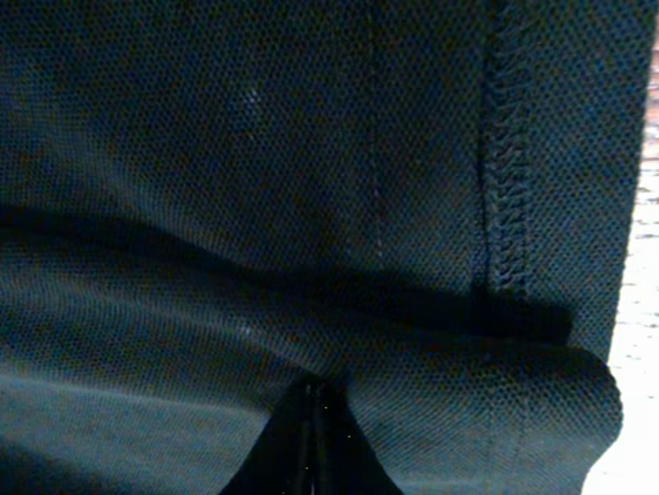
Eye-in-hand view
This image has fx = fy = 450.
Q: how far away is the spot at pixel [313, 77] from the camera in this shot
[a] 7 centimetres
[b] 11 centimetres
A: a
Q: how far away is the spot at pixel [313, 77] from the spot at pixel [441, 275]
[a] 7 centimetres
[b] 4 centimetres
A: b
Q: How much distance lies between the spot at pixel [272, 128] and the spot at pixel [536, 326], point to point?
[a] 6 centimetres
[b] 3 centimetres
[c] 22 centimetres
[d] 11 centimetres
A: a
Q: Check whether the distance from the camera to the spot at pixel [272, 128] exceeds 3 centimetres.
[a] Yes
[b] No
A: a
Q: Tell me the distance from the camera to the spot at pixel [536, 326].
[a] 4 centimetres
[b] 8 centimetres
[c] 16 centimetres
A: b
Q: Estimate the distance that separates the spot at pixel [316, 424] and the spot at pixel [555, 248].
[a] 9 centimetres
[b] 5 centimetres
A: b
Q: Is the separation between the spot at pixel [441, 275] and the camera under 6 centimetres?
[a] No
[b] Yes
A: a
